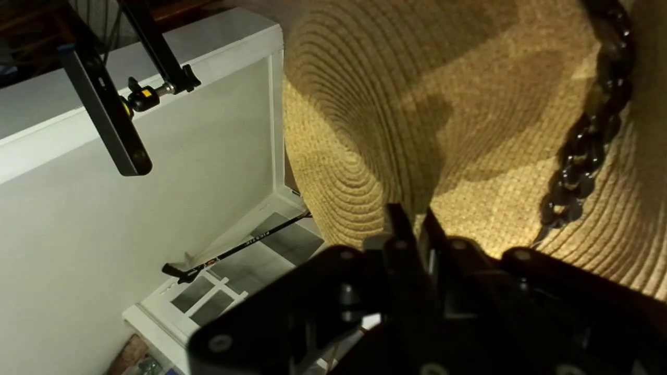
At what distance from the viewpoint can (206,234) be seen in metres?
2.018

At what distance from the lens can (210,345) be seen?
0.083 m

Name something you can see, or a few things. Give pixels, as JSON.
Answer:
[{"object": "woven hat", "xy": [354, 136]}]

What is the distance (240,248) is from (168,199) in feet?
1.923

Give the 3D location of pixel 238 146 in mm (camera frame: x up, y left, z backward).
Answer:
(218, 491, -1923)

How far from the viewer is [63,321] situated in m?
1.461

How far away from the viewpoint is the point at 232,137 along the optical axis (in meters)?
1.853

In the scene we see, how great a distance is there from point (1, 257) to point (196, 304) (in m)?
0.857

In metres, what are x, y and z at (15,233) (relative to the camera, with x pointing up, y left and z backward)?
(-0.131, 0.959, -1.147)

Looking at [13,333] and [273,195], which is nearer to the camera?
[13,333]

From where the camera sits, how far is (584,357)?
0.239 ft

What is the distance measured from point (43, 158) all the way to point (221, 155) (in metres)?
0.832

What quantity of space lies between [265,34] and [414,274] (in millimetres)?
1813

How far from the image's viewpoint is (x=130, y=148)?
0.494m

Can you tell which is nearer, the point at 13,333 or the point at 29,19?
the point at 13,333

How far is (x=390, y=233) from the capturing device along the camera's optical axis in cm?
14.4

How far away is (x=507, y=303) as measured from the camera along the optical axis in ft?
0.300
